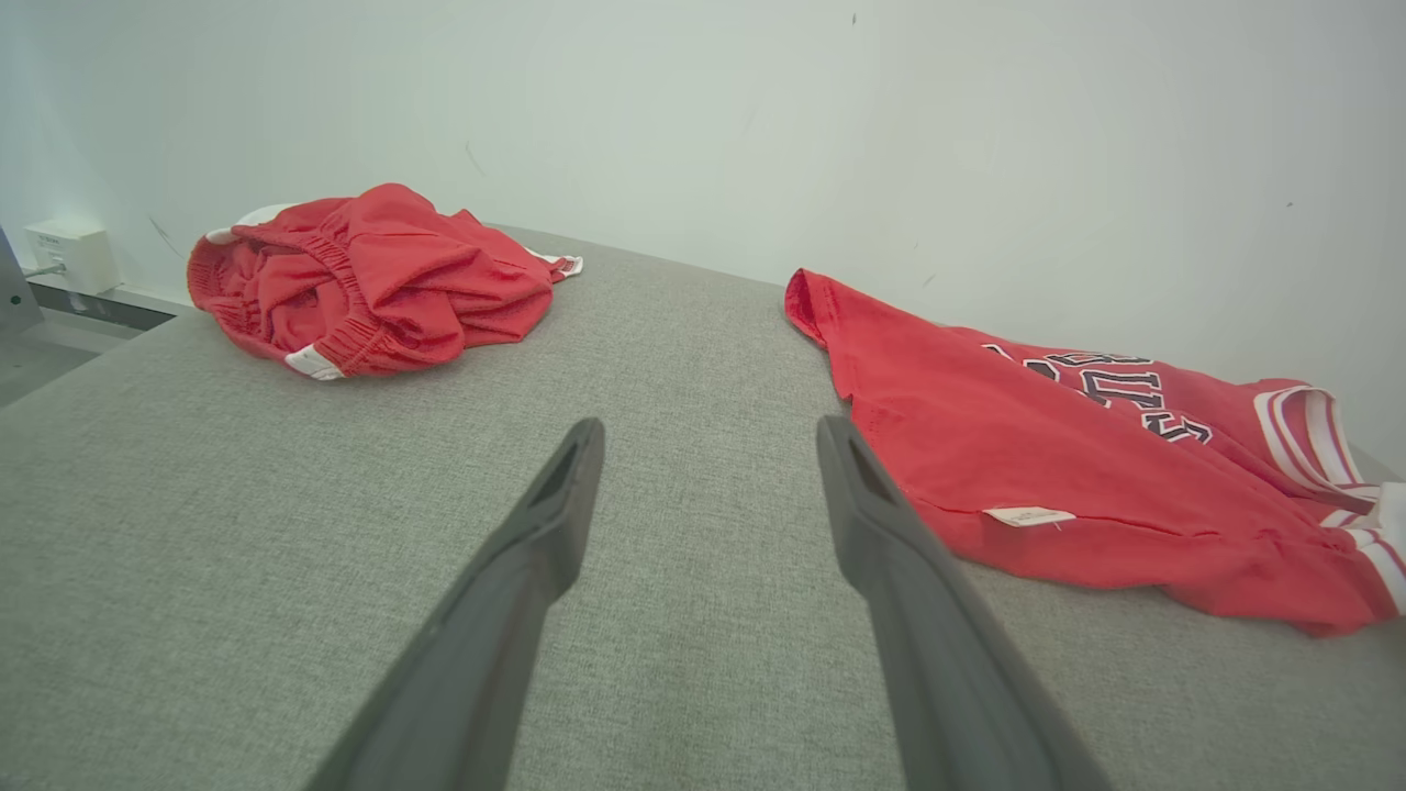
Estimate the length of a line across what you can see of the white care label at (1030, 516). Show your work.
Physical size ~ 3.5 cm
Endpoints: (994, 518), (1072, 514)
Size in pixels = sqrt((1072 - 994)**2 + (518 - 514)**2) = 78 px
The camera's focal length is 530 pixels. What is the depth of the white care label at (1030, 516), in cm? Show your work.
Depth = focal length * physical size / size in pixels = 530 * 3.5 / 78 = 23.8 cm
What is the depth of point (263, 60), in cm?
58.1
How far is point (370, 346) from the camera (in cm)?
24.3
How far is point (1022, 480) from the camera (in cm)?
26.7
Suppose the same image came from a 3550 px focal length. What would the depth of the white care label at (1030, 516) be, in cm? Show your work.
Depth = focal length * physical size / size in pixels = 3550 * 3.5 / 78 = 159.3 cm
